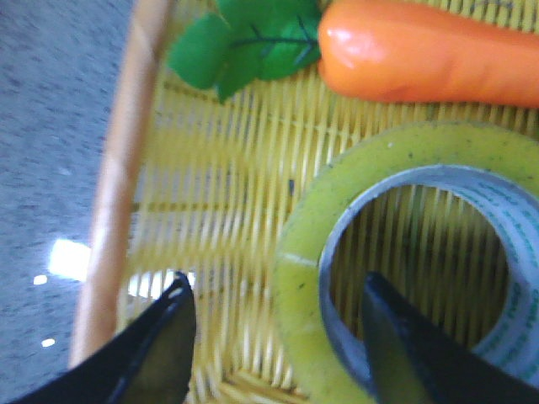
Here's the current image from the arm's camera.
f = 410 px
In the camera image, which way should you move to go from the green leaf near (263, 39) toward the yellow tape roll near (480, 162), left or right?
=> Right.
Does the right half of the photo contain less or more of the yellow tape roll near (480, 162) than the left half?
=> More.
